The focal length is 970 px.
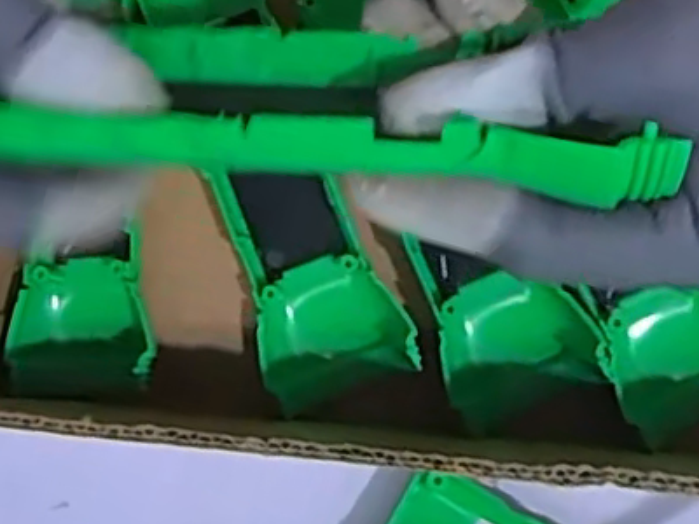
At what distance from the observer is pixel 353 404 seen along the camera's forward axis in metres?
0.339

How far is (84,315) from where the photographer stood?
1.132ft

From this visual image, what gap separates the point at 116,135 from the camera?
20.4 cm

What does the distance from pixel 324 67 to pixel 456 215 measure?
5.1cm

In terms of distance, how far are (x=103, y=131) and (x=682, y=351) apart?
22.2 centimetres

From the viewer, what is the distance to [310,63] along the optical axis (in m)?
0.228

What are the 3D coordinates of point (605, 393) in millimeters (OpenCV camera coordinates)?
(83, 43, 329)

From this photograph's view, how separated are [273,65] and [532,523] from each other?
0.158 m

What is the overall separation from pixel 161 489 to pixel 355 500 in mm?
61

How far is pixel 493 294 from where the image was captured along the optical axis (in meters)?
0.337

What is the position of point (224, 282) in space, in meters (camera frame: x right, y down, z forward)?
(-0.046, 0.007, 0.344)

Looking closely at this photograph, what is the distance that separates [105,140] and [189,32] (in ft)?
0.132

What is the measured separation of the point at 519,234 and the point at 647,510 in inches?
5.85

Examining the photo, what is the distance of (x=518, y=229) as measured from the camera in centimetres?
20.2

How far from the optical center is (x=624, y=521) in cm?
31.2

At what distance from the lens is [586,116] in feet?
0.650

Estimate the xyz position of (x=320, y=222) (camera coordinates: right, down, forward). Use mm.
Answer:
(-11, -14, 342)

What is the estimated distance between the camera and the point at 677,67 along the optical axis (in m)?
0.190
